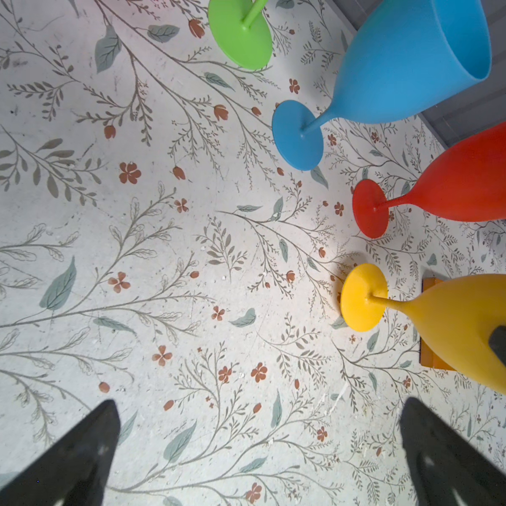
**Question:** From the camera's point of view, which way should the gripper move to get away from the yellow goblet at (457, 313), right or left?
[A] left
[B] right
**Answer:** [A]

**Question:** If you reflected this image in a mirror held along its side edge, would the reflection show the yellow goblet at (457, 313) to the left or right of the tabletop covering at (100, 248)?
[A] left
[B] right
**Answer:** [A]

**Question:** If this photo were flipped vertically, would the tabletop covering at (100, 248) appear on the left or right side of the gripper?
[A] right
[B] left
**Answer:** [B]

